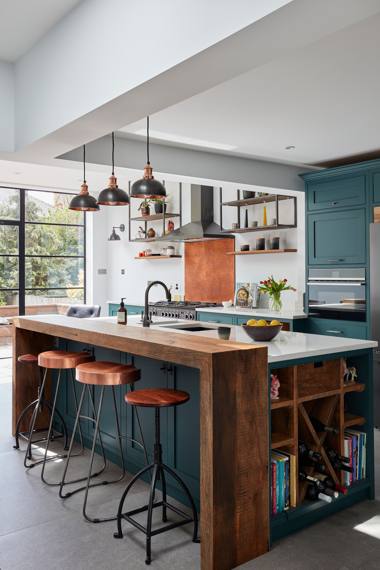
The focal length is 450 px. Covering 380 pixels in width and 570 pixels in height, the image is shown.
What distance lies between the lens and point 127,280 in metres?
8.66

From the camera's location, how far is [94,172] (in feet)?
21.3

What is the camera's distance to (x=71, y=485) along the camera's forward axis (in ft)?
9.69

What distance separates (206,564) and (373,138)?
3.76m

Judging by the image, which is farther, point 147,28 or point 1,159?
point 1,159

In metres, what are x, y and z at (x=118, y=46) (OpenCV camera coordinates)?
(-0.37, -1.24, 2.34)

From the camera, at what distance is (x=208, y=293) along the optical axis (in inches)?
270

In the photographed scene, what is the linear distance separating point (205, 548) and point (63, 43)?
2893 mm

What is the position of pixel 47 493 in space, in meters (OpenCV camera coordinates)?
(-0.89, 1.30, 2.85)

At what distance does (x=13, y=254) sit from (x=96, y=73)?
6291mm

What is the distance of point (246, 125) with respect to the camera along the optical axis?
3.80m

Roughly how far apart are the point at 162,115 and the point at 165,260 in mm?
4369

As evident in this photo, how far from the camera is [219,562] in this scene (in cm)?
204

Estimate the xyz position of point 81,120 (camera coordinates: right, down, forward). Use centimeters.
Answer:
(-65, -99, 272)

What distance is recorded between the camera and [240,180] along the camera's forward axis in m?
4.87

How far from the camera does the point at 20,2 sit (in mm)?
2519

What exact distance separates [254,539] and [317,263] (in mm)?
3433

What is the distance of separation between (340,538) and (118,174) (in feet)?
11.8

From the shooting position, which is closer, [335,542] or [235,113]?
[335,542]

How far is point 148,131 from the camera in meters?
3.23

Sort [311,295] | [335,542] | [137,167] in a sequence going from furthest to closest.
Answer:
[311,295] > [137,167] > [335,542]

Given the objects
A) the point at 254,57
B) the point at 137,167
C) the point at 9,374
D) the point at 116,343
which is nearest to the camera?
the point at 254,57

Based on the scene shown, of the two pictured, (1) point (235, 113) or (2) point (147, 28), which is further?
(1) point (235, 113)
